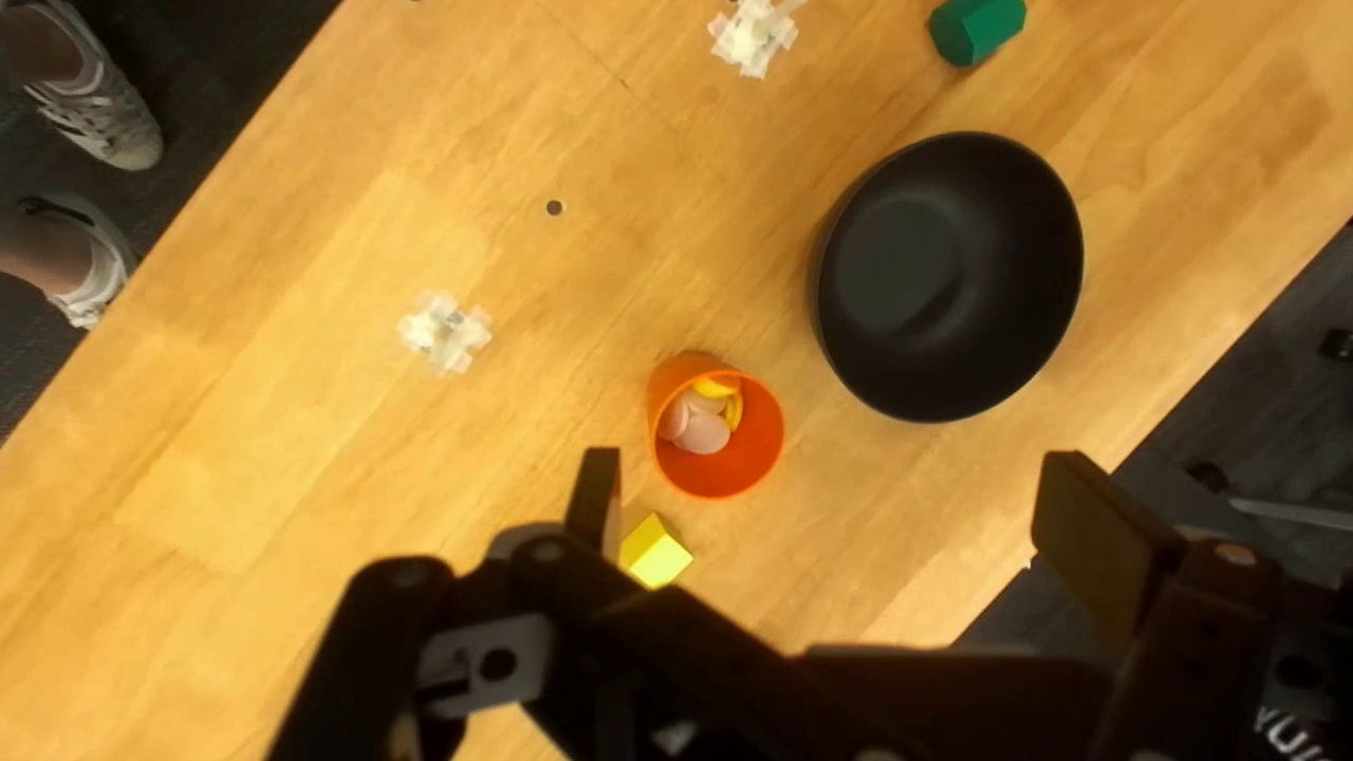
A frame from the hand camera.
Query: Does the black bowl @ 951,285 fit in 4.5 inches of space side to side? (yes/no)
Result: No
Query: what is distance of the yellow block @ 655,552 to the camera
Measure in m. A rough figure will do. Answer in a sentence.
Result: From where the picture was taken, the yellow block @ 655,552 is about 0.51 meters away.
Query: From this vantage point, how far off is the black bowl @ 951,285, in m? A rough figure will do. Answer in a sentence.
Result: The distance between the lens and the black bowl @ 951,285 is 0.52 meters.
